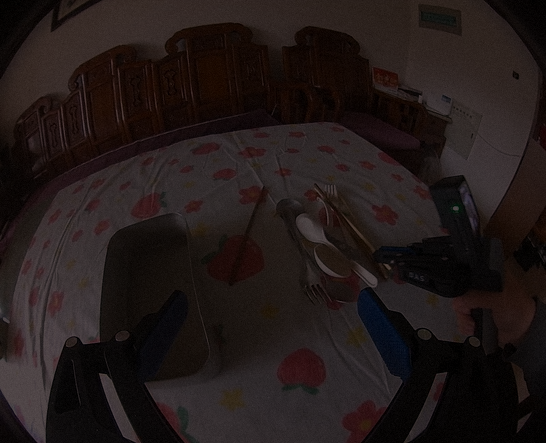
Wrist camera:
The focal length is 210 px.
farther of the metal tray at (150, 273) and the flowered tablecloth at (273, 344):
the metal tray
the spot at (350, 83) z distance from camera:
116.3 cm
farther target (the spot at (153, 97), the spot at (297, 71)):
the spot at (297, 71)
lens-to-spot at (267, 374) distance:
17.8 cm
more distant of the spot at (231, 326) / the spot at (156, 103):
the spot at (156, 103)
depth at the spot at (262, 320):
22.0 cm
